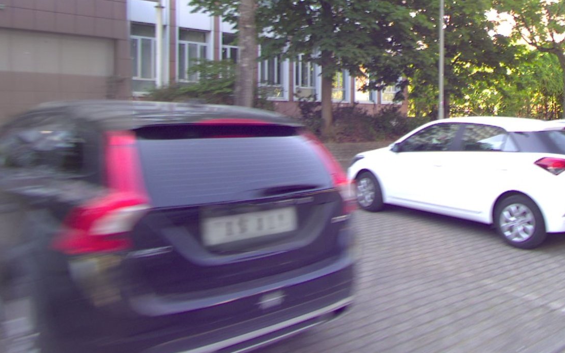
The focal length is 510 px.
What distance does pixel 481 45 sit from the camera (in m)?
18.7

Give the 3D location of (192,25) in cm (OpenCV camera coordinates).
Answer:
(-368, -599, 2114)

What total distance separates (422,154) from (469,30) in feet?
41.6

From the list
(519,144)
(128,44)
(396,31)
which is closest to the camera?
(519,144)

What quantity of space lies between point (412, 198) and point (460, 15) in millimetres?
12759

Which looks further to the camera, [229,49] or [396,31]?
[229,49]

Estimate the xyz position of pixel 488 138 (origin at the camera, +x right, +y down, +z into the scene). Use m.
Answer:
(2.60, -0.45, 6.13)

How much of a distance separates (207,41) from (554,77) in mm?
20926

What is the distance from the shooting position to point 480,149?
20.2 feet

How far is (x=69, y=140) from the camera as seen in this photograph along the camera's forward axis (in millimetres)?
2900

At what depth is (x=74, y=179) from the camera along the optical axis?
263 cm

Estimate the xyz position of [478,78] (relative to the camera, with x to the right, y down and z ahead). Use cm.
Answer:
(883, -422, 2179)

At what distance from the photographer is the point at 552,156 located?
5.39m

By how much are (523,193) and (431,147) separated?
1546mm

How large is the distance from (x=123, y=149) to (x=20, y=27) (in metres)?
18.2

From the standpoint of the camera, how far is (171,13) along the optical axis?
2069 cm

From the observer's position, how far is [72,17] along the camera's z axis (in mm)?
18875

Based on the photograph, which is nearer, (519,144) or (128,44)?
(519,144)

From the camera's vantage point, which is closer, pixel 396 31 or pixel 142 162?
pixel 142 162

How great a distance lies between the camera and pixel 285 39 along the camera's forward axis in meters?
15.2

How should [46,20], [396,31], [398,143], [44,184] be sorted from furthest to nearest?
1. [46,20]
2. [396,31]
3. [398,143]
4. [44,184]

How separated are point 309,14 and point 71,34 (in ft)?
33.1

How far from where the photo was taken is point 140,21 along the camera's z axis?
20.2 meters
